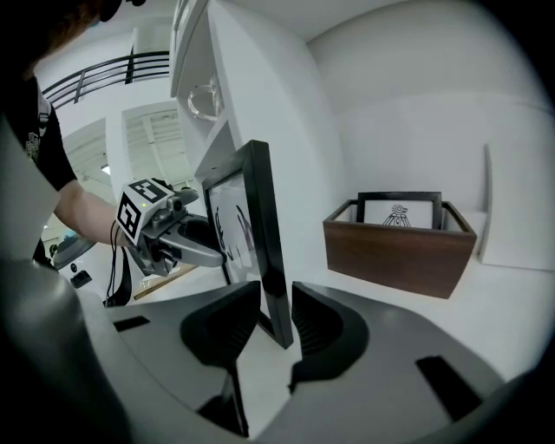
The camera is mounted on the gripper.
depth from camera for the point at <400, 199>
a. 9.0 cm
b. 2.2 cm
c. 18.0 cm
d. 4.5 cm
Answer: c
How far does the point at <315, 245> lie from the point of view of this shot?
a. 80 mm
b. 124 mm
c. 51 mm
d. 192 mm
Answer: d
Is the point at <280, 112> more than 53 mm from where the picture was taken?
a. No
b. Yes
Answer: b
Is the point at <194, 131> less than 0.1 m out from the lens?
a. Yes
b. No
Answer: b
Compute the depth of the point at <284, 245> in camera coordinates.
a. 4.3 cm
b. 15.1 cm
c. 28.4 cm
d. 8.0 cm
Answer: b
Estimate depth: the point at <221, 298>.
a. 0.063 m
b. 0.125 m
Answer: a
